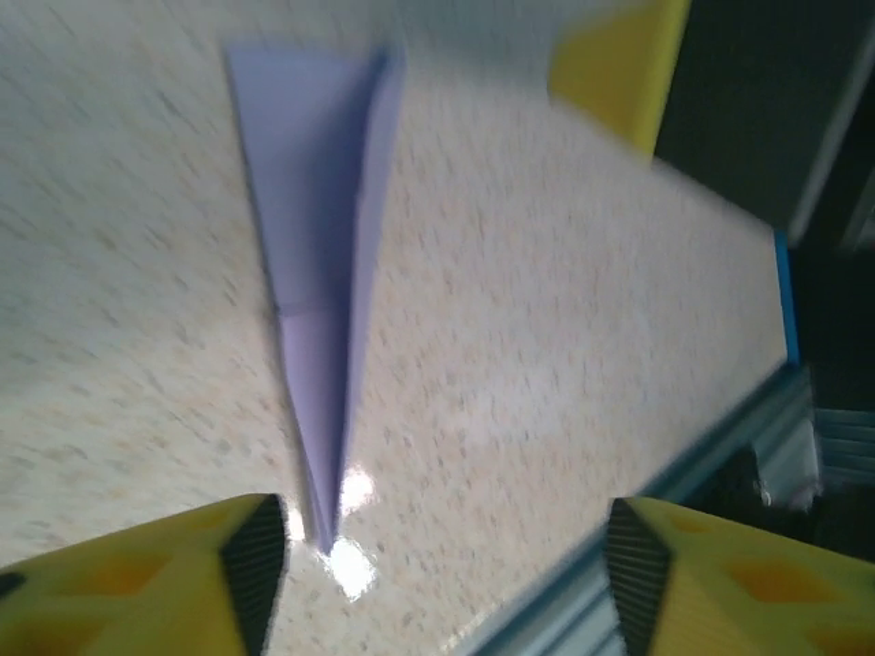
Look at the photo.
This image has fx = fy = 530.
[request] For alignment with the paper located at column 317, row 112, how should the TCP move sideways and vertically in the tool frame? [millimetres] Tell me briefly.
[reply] Shift it 53 millimetres to the left and 53 millimetres up.
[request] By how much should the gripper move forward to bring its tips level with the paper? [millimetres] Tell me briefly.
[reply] I'd say 163 millimetres.
